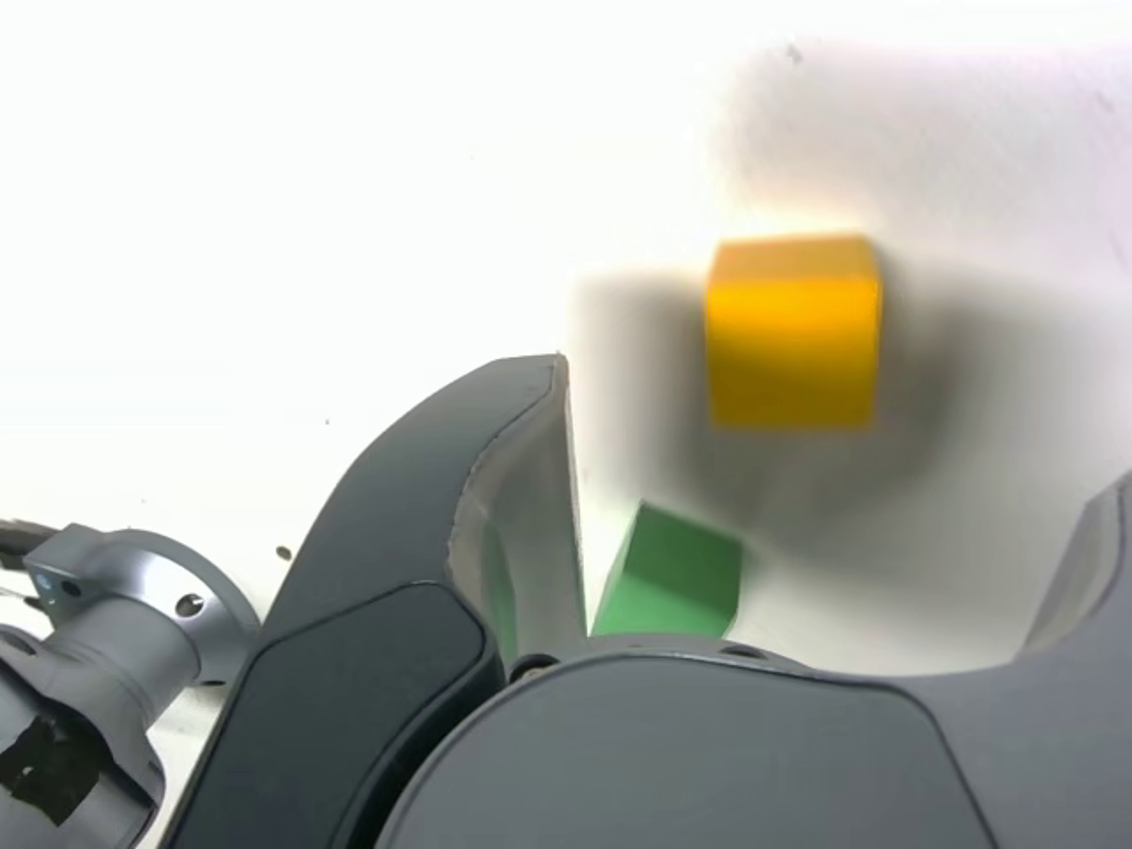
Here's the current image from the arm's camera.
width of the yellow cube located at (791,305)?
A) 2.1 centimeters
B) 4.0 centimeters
B) 4.0 centimeters
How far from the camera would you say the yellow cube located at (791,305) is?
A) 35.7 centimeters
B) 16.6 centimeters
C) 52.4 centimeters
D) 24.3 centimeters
B) 16.6 centimeters
